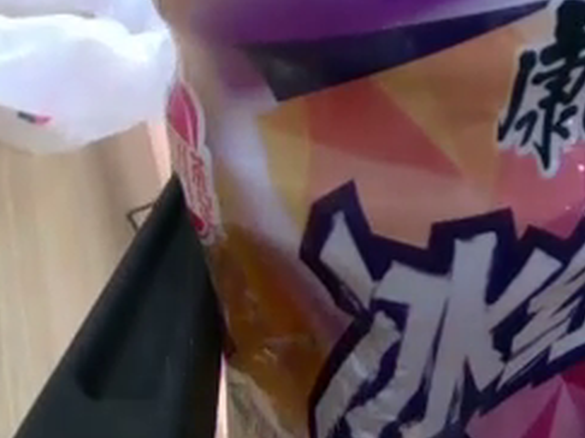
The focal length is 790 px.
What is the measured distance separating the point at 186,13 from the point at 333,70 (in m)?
0.015

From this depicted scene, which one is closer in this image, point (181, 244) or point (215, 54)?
point (215, 54)

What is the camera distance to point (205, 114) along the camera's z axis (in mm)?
78

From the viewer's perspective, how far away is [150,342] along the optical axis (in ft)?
0.297

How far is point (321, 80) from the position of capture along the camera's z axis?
7.0 centimetres

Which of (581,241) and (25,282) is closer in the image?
(581,241)

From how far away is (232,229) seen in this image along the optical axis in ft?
0.275

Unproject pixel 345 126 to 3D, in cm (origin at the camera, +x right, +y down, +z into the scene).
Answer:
(0.5, -0.8, 7.1)

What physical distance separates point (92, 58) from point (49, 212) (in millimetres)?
90

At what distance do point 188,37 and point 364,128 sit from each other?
1.9cm

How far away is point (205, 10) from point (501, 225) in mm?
33

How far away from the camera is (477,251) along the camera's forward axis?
0.243 ft

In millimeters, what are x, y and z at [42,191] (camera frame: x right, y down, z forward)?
(-106, -12, 346)

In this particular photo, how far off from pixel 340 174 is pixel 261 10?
16 mm

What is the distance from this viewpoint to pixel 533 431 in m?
0.088

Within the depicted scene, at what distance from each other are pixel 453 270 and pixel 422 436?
0.070 ft

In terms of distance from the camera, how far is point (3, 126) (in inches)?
11.67

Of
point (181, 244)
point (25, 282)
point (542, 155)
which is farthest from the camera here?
point (25, 282)

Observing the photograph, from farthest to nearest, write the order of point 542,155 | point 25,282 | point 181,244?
1. point 25,282
2. point 181,244
3. point 542,155

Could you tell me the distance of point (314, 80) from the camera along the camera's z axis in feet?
0.229

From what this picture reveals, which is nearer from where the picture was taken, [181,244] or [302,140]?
[302,140]

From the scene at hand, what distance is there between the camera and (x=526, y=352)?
81 mm

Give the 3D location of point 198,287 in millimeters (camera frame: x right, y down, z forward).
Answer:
(-11, 8, 97)
